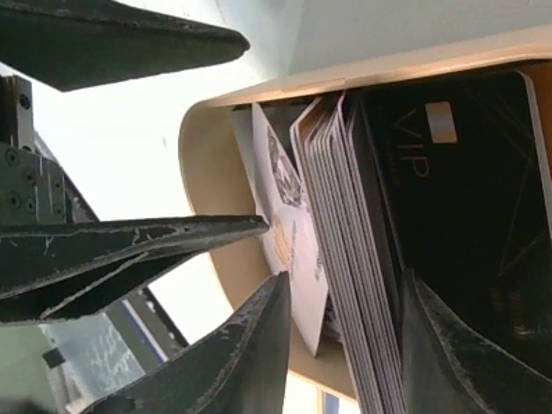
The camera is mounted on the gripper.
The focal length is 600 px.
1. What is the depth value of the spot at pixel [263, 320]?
About 11.0 cm.
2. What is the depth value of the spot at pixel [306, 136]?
About 15.8 cm.
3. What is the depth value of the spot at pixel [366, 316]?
About 15.9 cm.
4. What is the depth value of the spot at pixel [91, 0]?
About 19.2 cm.
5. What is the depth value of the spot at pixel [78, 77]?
About 22.7 cm.
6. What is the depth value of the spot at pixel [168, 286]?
About 43.1 cm.
